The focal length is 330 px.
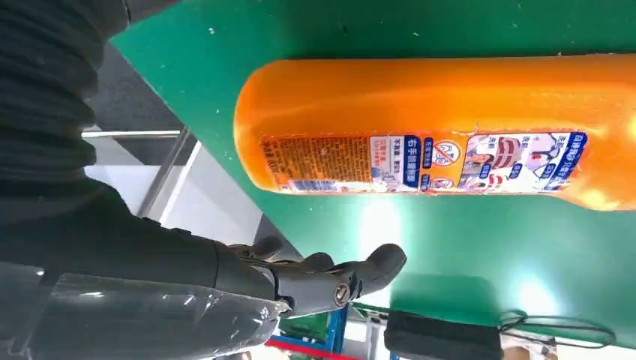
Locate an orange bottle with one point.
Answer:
(450, 127)

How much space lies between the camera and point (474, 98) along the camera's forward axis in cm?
17.1
